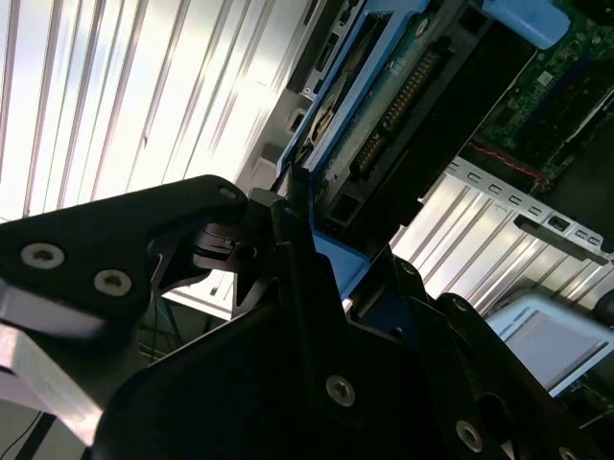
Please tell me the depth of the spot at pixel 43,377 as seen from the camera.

6.7 centimeters

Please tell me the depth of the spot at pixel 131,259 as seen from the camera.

7.7 centimeters

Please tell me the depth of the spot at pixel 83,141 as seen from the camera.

46.9 centimeters

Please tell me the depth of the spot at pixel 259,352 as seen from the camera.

7.6 centimeters

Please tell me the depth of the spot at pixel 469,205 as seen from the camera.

51.2 centimeters

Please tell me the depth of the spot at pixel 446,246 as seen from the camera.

54.5 centimeters

